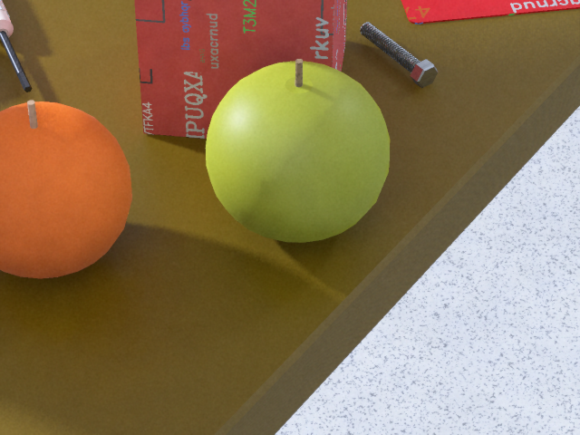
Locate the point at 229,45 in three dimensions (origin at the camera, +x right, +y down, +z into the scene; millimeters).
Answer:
(-22, -62, 600)

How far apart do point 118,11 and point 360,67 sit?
0.106 metres

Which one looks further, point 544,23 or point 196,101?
point 544,23

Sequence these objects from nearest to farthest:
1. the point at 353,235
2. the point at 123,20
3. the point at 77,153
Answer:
1. the point at 77,153
2. the point at 353,235
3. the point at 123,20

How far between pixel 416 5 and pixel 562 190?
1140mm

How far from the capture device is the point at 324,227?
0.565 metres

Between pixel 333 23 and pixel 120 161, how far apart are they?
93mm

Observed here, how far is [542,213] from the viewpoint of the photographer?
1.780m

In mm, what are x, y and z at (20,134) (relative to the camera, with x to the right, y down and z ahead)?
(-89, -27, 546)

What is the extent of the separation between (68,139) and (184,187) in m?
0.075

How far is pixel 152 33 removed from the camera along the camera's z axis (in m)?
0.600

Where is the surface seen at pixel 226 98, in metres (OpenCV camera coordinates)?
(-0.022, -0.041, 0.572)

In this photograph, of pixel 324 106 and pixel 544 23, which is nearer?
pixel 324 106

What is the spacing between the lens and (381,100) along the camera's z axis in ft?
2.133

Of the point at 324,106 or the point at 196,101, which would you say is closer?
the point at 324,106

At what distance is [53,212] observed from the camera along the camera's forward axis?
539 mm

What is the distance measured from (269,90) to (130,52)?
0.419 feet

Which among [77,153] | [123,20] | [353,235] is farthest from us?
[123,20]

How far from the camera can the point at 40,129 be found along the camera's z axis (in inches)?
21.55

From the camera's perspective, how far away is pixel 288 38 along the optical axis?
23.41 inches

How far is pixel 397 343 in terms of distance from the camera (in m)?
1.640

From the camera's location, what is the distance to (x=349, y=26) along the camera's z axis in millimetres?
686

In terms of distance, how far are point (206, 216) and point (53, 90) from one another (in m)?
0.096
